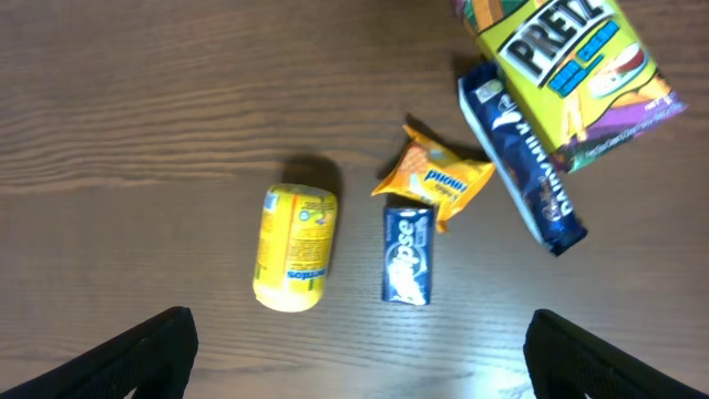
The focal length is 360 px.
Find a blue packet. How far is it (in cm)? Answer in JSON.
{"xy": [511, 143], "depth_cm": 25.4}
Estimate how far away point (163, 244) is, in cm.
35.5
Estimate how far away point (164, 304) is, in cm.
36.3
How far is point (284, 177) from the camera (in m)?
0.319
